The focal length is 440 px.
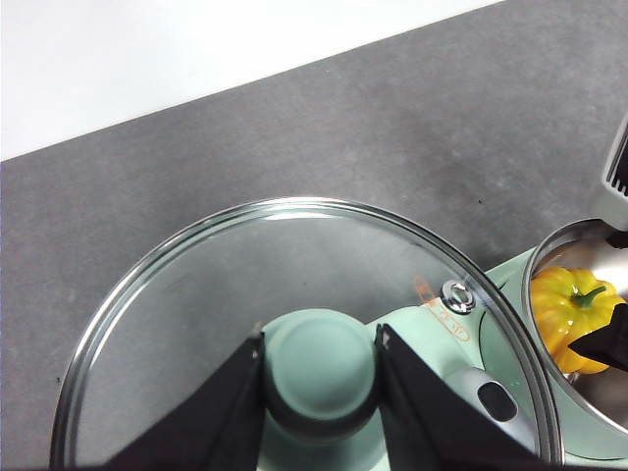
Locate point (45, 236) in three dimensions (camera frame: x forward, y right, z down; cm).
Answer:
(45.8, -28.2, 0.1)

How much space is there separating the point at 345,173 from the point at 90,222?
0.281 meters

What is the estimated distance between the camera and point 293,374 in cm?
10.4

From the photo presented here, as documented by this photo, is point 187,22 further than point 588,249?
Yes

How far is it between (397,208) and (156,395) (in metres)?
0.387

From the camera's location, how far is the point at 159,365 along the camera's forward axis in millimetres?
148

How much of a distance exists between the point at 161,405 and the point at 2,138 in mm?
467

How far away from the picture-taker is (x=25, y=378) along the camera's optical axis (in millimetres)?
387

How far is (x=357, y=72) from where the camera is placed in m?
0.608

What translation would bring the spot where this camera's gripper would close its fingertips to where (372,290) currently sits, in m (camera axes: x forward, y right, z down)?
(0.052, 0.019, -0.008)

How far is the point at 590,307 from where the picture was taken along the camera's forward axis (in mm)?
325

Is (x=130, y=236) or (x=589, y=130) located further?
(x=589, y=130)

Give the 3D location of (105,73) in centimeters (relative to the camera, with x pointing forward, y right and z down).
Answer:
(47.3, -22.8, -17.2)

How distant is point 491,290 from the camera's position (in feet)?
0.549

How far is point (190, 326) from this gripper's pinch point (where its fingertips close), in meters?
0.058

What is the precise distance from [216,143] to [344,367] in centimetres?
46.6

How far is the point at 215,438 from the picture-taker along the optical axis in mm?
76

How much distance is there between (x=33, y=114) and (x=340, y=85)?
0.358 m

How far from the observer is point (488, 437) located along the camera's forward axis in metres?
0.071

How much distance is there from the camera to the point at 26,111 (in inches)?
18.29

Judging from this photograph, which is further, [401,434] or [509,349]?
[509,349]

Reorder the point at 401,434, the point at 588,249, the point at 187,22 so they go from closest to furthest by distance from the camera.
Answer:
the point at 401,434 < the point at 588,249 < the point at 187,22

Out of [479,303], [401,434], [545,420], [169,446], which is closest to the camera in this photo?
[169,446]

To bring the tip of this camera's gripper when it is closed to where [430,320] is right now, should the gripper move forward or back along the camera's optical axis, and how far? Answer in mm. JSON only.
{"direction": "forward", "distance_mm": 41}

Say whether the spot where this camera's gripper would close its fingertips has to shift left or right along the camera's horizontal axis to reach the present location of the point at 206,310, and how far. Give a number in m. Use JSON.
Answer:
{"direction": "left", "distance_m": 0.042}

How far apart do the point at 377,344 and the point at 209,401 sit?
0.146 feet

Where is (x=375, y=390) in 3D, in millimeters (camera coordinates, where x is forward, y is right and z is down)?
(105, 13, 36)
